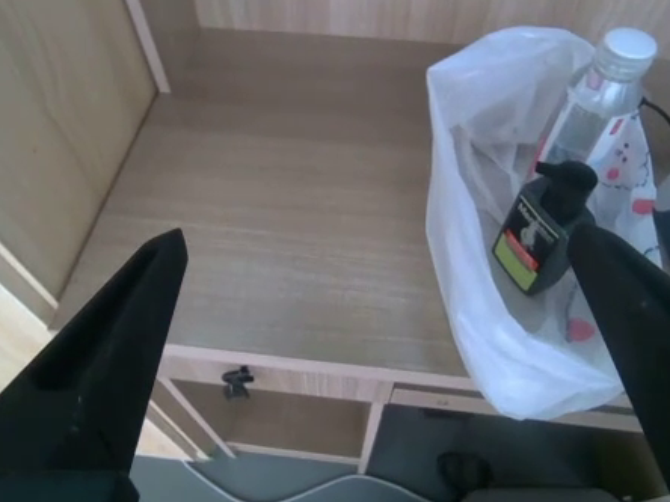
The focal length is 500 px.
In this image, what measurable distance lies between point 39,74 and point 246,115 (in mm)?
240

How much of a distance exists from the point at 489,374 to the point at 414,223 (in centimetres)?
19.0

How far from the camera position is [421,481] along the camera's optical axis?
3.423ft

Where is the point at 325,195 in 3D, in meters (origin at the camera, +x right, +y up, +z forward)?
(-0.012, 0.059, 0.543)

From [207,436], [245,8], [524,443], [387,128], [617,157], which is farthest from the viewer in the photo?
[524,443]

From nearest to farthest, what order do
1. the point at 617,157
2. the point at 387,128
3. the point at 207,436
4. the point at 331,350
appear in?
the point at 331,350
the point at 617,157
the point at 387,128
the point at 207,436

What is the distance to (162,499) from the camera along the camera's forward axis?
102.1cm

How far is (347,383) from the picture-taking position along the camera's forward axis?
0.519m

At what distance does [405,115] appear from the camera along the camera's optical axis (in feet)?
2.030

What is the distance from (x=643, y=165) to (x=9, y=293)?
22.43 inches

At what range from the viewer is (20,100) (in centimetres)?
39.7

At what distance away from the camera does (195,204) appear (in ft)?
1.745

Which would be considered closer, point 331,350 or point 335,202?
point 331,350

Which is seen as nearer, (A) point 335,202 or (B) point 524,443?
(A) point 335,202

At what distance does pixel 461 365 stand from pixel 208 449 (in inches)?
30.41

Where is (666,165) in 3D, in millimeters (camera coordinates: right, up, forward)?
(376, 97, 576)

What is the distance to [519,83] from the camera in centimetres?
52.9

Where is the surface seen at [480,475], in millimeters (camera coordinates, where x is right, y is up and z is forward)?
(306, -477, 1050)

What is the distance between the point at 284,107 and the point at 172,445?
0.627 metres

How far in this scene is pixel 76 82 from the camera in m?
0.467

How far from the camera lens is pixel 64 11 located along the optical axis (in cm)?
44.0

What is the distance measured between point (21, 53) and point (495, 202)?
1.485ft
